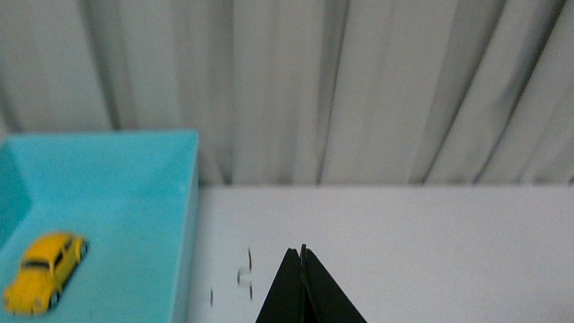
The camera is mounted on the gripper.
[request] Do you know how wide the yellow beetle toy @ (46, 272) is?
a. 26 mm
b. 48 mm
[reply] b.
